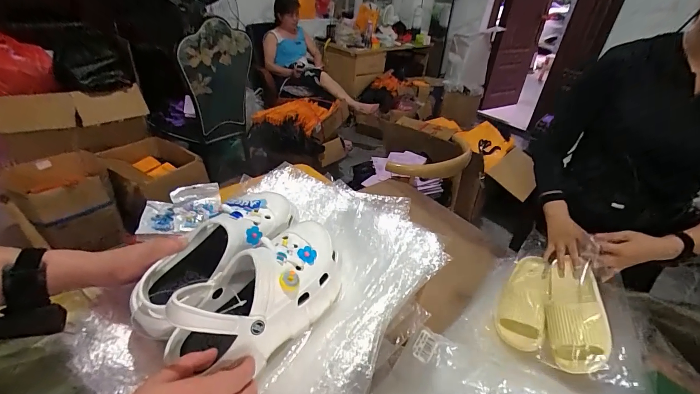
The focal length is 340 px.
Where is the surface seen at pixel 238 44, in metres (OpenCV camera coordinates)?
(-0.625, -0.857, 1.892)

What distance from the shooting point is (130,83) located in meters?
2.183

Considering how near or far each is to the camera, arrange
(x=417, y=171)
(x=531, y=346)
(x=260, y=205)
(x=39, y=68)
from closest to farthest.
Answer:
(x=260, y=205) < (x=531, y=346) < (x=417, y=171) < (x=39, y=68)

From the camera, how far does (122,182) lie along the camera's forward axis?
1837 mm

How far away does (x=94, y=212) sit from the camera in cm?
184.2

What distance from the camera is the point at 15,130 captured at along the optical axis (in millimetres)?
1930

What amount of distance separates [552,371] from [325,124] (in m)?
2.039

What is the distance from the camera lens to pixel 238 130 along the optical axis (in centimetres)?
217.0

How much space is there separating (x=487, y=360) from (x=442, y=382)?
0.103 metres

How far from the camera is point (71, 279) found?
41.2cm

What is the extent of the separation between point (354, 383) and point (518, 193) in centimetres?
191.3

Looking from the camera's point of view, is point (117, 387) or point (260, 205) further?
point (260, 205)

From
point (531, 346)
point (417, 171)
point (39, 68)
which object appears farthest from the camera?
point (39, 68)

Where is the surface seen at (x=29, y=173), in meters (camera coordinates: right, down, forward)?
(-1.714, -0.127, 1.804)

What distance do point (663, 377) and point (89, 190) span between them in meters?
2.428

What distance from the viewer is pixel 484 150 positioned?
2.353 meters

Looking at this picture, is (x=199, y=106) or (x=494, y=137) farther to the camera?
(x=494, y=137)

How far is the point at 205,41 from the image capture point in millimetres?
1768

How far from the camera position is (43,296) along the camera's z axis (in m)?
0.401

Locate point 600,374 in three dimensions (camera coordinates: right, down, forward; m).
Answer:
(0.478, 0.340, 0.644)

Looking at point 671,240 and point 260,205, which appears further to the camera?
point 671,240

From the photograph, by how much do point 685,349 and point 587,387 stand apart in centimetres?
44.7

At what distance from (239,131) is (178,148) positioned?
0.408 meters
